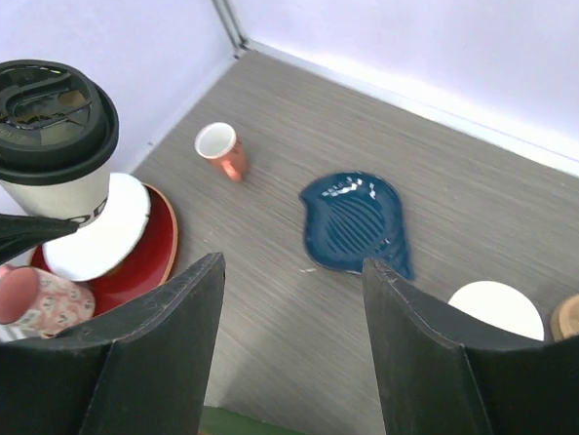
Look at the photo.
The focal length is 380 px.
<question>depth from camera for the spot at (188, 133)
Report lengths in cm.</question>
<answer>77.5</answer>
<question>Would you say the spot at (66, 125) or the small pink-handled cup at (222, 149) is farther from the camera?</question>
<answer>small pink-handled cup at (222, 149)</answer>
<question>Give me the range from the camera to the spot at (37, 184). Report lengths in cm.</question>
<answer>22.7</answer>
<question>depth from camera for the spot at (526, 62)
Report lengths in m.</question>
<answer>0.487</answer>
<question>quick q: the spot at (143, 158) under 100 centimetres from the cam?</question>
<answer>yes</answer>
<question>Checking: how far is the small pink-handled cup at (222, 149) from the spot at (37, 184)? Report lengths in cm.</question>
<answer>41.9</answer>
